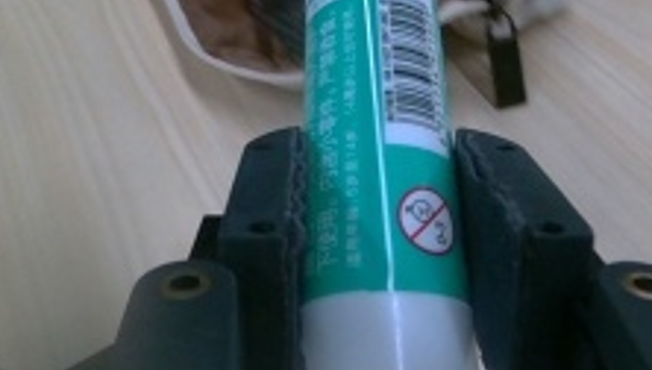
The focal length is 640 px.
the surface at (345,295) to the surface at (271,77) straight line	12.5 cm
the green-and-white glue stick @ (383,130) camera distance	9.4 cm
d_depth(the surface at (121,142), the surface at (345,295))	12.6 cm
range delta the surface at (98,233) minus the surface at (215,300)	12.6 cm
Euclidean the green-and-white glue stick @ (383,130)–the surface at (215,300)	3.9 cm
the surface at (327,303) distance from viewpoint	8.5 cm
